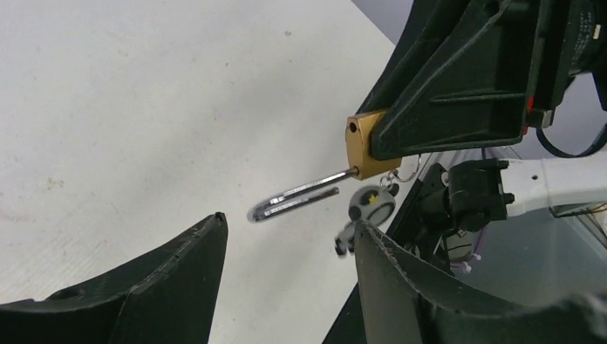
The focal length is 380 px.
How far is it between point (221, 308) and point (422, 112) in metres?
0.342

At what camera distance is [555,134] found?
72.1 cm

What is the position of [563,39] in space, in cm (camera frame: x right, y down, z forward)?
(12.2, -6.2, 17.7)

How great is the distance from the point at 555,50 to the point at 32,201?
1.477 feet

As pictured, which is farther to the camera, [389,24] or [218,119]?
[389,24]

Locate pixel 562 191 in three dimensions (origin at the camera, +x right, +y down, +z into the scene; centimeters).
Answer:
(30.4, 2.3, 44.1)

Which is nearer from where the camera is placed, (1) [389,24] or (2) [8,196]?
(2) [8,196]

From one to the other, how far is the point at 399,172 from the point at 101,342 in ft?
1.940

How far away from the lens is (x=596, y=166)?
43.1cm

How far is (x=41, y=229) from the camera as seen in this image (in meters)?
0.372

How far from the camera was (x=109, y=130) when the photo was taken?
43.6 cm

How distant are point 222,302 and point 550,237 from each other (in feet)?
2.189

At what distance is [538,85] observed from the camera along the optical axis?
0.616 ft

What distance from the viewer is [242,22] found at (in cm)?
58.2

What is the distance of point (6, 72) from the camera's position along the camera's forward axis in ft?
1.340

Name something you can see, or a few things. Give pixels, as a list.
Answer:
- hoop (296, 199)

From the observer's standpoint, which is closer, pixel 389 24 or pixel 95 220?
pixel 95 220

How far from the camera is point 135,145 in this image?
444 millimetres
